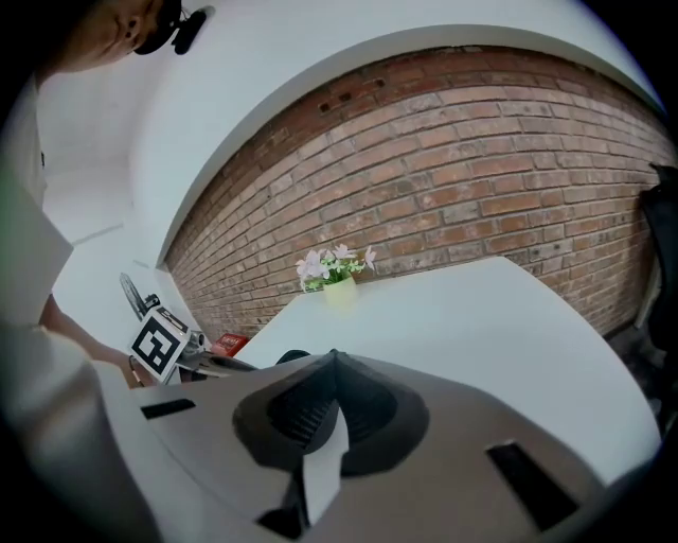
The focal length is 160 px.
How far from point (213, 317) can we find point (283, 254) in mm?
1218

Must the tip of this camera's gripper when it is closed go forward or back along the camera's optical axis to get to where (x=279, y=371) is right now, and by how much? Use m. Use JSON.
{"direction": "back", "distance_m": 0.028}

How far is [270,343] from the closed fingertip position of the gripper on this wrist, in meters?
0.397

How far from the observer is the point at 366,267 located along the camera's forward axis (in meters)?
0.557

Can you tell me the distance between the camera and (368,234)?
1.671 ft

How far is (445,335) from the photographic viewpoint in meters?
0.246

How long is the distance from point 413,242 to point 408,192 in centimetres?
15.2

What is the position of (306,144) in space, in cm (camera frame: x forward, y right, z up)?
(45.2, -10.8, 44.6)

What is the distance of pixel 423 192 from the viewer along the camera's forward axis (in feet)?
1.320

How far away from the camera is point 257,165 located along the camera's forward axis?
537 mm

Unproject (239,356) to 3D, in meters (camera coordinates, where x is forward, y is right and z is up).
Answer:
(0.403, -0.293, -0.243)

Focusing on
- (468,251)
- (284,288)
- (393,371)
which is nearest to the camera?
(393,371)

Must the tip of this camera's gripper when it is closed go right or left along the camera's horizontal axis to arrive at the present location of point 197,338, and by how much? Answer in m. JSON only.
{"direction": "left", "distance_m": 0.199}

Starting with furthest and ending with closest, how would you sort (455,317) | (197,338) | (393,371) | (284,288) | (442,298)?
(284,288), (442,298), (455,317), (197,338), (393,371)

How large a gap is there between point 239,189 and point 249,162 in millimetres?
130

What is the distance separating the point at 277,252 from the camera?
673mm

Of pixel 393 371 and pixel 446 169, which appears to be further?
pixel 446 169

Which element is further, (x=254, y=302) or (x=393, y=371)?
(x=254, y=302)

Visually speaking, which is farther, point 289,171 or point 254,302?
point 254,302

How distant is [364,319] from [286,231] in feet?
1.498

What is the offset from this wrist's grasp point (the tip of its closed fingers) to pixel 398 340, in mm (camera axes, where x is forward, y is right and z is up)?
(177, 123, -73)

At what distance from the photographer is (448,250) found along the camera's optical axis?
0.437m

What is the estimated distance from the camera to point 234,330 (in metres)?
1.169

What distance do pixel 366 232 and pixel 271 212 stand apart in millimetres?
393

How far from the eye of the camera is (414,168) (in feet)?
1.257

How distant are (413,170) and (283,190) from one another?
1.492ft

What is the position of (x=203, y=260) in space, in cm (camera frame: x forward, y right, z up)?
(94.4, -96.1, 10.7)
